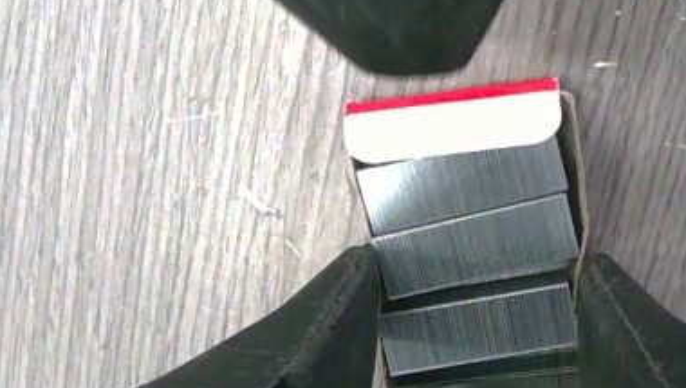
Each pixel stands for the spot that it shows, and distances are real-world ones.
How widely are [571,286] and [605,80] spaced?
0.038 metres

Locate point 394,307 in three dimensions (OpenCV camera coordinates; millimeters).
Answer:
(10, 21, 146)

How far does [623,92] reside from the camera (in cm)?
13.6

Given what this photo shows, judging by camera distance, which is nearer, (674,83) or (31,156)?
(674,83)

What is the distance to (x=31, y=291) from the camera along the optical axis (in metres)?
0.175

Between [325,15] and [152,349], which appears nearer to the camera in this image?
[325,15]

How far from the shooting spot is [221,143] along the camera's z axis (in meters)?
0.157

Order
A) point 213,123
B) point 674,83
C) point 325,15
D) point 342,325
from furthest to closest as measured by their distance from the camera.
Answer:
point 213,123 > point 674,83 > point 342,325 > point 325,15

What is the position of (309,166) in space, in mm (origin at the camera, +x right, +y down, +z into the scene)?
(-6, -5, 154)

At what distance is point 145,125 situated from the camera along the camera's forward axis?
16.0 centimetres

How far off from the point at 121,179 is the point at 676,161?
0.107 metres

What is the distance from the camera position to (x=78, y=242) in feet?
0.556

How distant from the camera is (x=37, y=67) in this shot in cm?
16.3

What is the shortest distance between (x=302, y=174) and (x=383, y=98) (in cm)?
2.6

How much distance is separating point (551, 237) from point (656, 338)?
0.045m

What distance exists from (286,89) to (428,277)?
0.146 ft

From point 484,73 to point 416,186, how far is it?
0.082ft

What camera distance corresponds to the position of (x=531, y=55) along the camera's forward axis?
5.46 inches

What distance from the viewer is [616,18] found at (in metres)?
0.134

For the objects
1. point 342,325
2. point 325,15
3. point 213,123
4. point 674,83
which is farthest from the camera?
point 213,123

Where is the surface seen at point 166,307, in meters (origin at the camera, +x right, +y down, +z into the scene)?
(-0.035, 0.023, 0.168)

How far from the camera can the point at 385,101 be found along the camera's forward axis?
13.7 centimetres

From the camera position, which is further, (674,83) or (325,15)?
(674,83)
